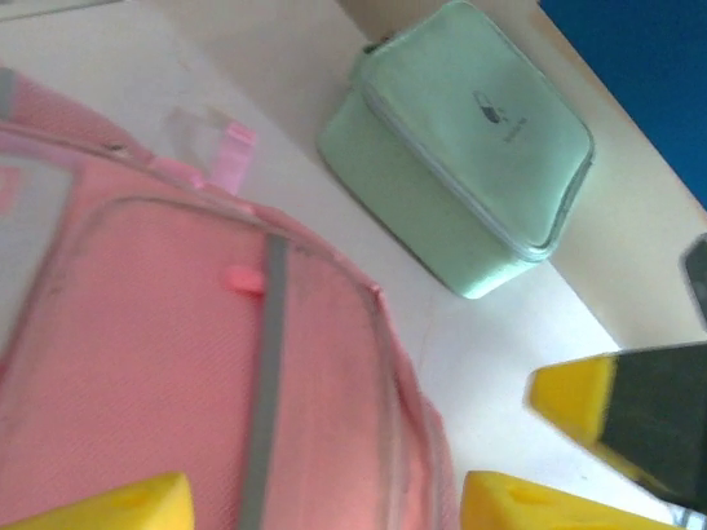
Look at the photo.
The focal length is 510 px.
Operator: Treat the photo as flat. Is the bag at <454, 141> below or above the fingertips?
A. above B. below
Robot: A
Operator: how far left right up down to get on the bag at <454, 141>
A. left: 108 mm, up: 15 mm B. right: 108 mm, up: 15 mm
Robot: B
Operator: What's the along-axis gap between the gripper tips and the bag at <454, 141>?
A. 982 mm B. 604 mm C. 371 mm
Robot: C
